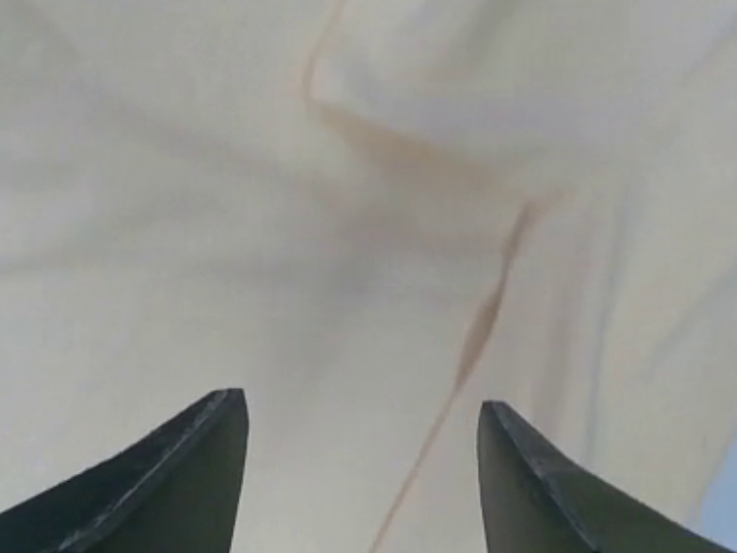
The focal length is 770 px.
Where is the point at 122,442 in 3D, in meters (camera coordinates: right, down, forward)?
(-0.097, 0.065, 0.301)

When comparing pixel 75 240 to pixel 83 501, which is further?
pixel 75 240

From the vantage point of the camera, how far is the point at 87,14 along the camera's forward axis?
11.53 inches

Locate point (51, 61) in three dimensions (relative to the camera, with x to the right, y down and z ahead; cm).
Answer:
(-11.7, -7.9, 29.2)

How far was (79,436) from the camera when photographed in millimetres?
300

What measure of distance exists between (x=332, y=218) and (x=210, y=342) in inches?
2.66

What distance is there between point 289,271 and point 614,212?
131 mm

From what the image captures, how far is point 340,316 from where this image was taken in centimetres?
30.4

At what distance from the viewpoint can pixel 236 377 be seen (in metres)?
0.30

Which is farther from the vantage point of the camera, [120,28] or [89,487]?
[120,28]

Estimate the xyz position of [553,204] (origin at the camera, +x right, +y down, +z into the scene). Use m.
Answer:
(0.073, -0.028, 0.306)

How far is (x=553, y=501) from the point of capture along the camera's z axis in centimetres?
9.0

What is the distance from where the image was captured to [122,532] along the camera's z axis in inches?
3.26

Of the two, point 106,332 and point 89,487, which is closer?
point 89,487

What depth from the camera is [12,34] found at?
0.955ft

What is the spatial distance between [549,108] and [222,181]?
5.13 inches

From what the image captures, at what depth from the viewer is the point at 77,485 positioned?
9.7cm

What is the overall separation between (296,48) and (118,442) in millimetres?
167

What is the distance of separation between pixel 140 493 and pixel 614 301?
25.1cm

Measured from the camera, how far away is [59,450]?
30.0 cm

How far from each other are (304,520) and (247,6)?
20.1 cm
